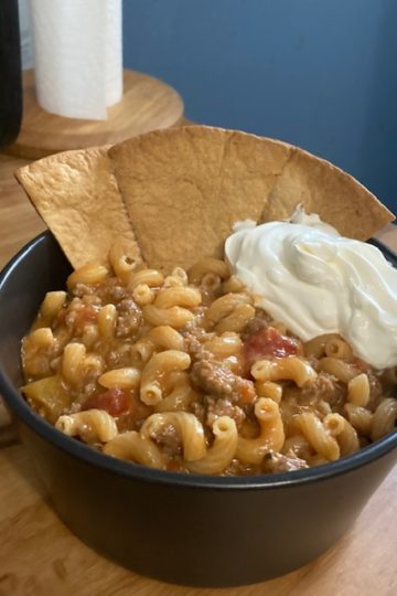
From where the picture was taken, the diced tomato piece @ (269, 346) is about 43.9cm away.
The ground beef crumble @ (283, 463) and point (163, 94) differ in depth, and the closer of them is the ground beef crumble @ (283, 463).
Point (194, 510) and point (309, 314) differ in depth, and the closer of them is point (194, 510).
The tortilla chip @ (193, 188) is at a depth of 49.4cm.
